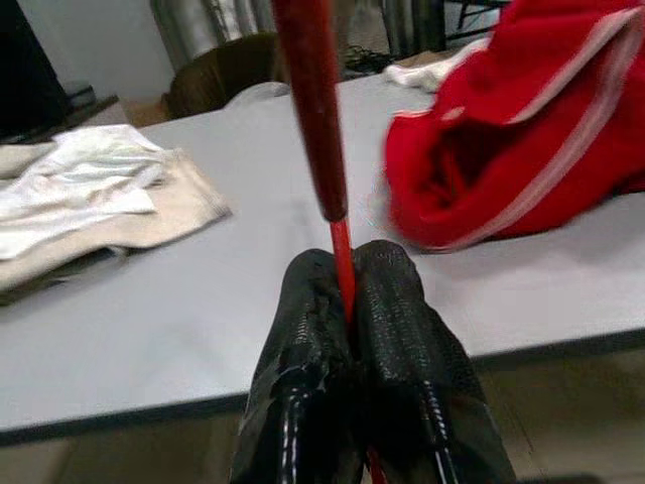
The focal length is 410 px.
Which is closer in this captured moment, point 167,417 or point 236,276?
point 167,417

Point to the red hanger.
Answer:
[312, 122]

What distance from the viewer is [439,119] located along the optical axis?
0.278 metres

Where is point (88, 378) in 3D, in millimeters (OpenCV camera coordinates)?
(-125, 75, 219)

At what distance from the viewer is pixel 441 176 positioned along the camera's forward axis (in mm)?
297

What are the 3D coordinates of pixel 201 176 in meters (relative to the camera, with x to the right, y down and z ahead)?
(-0.124, -0.064, 0.420)

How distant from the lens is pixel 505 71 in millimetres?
260

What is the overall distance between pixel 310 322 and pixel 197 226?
0.987 feet

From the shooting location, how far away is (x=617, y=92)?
22.0 cm

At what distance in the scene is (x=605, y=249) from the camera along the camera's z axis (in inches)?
10.28

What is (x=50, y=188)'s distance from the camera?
36.2 centimetres

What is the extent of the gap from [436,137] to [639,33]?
4.56 inches

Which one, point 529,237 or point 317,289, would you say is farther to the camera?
point 529,237

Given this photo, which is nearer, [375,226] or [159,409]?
[159,409]

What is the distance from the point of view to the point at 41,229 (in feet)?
1.086

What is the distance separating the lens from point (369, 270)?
7.8 cm

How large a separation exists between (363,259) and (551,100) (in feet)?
0.696

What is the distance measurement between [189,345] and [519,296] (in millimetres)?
194
